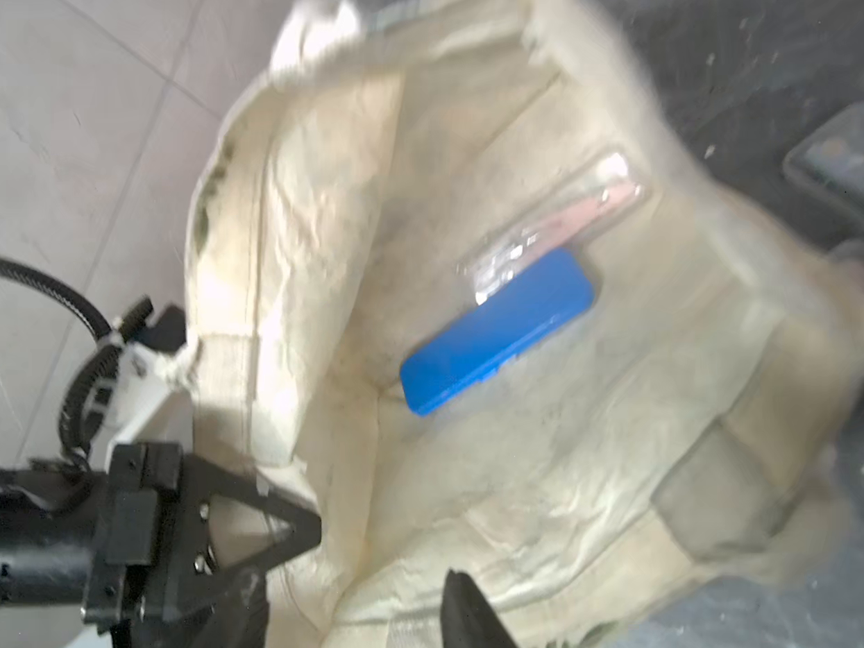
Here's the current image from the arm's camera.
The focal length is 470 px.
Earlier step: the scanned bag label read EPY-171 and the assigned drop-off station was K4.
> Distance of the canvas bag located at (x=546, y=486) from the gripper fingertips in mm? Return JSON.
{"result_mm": 196}
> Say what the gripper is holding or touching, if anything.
The gripper seems to be at the edge of the cream fabric bag, but it's not clear whether it is gripping it.
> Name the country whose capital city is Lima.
Lima is the capital of Peru.
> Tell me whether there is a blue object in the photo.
Yes, there is a blue object in the photo.
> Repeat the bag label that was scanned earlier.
EPY-171
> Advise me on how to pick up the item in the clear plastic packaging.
Grip it gently by its edges so that the thin plastic doesn't slip or get crushed.
